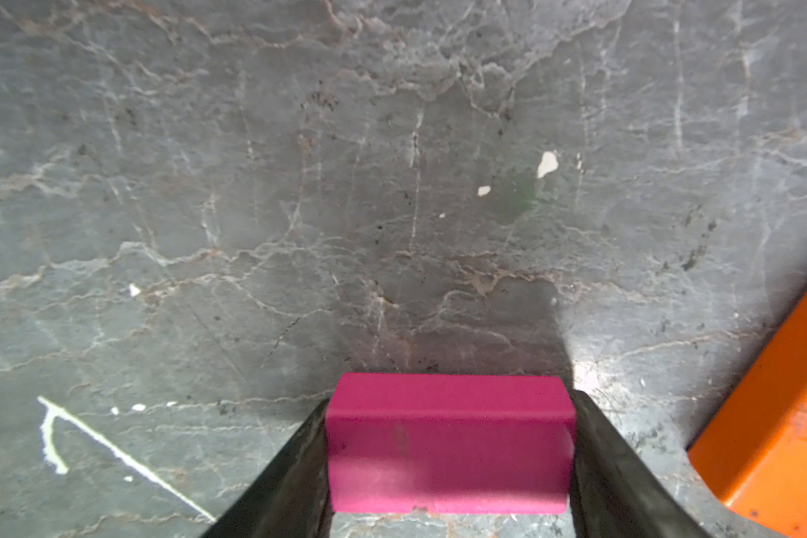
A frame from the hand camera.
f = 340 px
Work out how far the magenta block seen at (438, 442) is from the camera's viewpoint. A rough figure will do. Roughly 3 in.
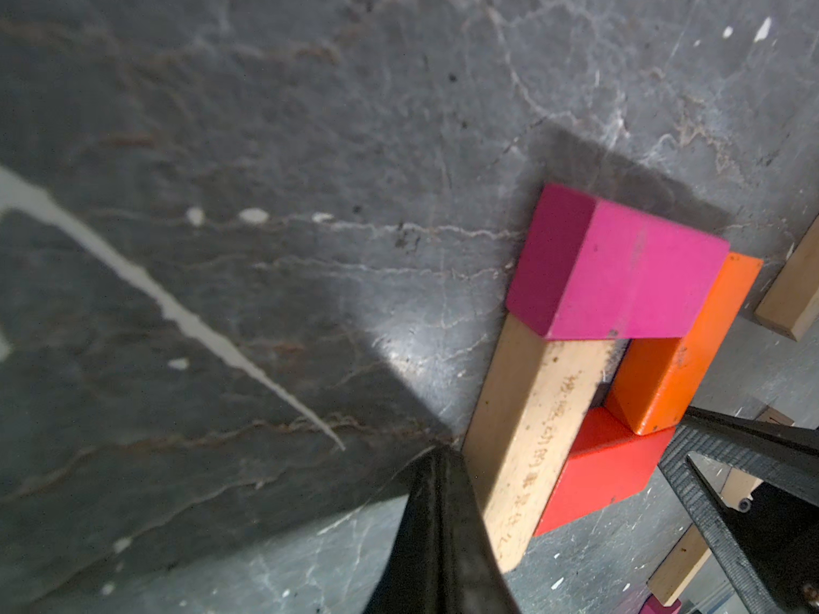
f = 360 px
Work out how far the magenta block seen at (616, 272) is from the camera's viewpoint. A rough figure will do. Roughly 3 in.
